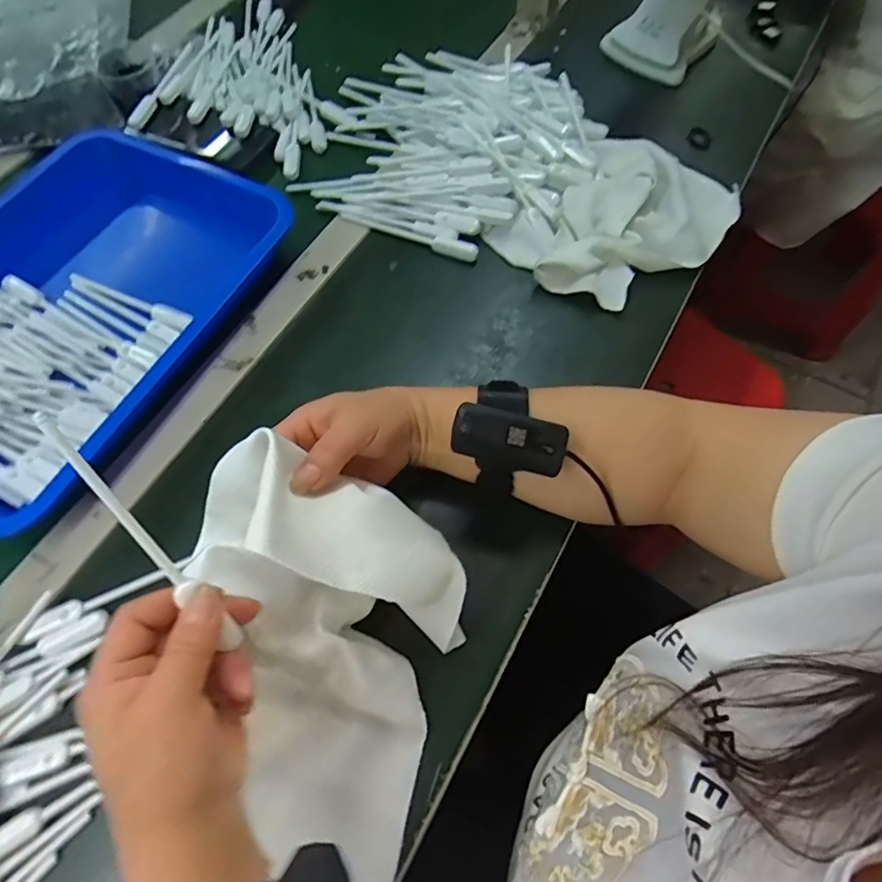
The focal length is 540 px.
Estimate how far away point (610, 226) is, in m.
0.487
